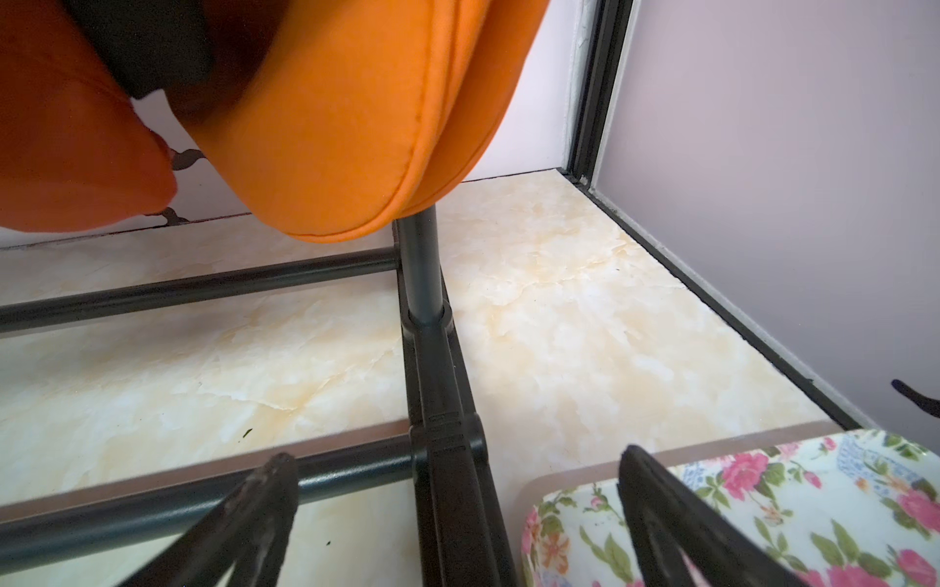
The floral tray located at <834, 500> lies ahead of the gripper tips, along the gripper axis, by 4 centimetres.
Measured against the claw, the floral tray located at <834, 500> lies right.
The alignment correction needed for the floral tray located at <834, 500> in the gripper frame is 18 centimetres right and 8 centimetres down.
